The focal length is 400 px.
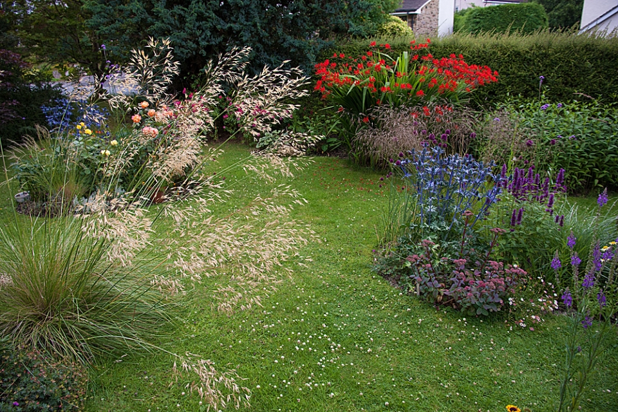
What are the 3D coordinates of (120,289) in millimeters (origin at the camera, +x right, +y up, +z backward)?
(-1203, -531, -2525)

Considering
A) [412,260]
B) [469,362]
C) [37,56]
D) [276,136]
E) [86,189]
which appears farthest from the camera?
[37,56]

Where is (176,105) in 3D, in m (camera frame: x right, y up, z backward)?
(-1.02, 0.77, -3.03)

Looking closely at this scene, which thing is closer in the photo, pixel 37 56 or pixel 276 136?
pixel 276 136

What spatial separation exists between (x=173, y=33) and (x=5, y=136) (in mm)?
4138

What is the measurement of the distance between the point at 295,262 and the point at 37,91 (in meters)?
8.59

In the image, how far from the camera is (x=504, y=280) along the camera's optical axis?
2.95 metres

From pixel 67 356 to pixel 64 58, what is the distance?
11.4 metres

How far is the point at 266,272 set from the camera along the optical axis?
350 cm

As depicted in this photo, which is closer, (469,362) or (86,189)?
(469,362)

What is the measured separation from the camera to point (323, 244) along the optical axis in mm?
4094

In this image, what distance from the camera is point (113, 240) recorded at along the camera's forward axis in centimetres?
231

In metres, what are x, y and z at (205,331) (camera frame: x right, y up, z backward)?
(-0.73, -0.88, -2.79)

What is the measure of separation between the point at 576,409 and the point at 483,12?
93.7ft

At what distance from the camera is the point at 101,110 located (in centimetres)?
730

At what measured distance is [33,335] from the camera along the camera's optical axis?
7.11 feet

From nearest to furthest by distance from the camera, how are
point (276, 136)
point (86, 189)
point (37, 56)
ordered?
point (86, 189), point (276, 136), point (37, 56)

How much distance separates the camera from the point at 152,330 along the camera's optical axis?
8.63 feet

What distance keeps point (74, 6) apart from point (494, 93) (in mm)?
11025

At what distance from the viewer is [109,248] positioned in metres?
2.35

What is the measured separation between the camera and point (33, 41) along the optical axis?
10391 mm

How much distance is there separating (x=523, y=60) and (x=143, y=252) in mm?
7939

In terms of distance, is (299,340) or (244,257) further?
(244,257)
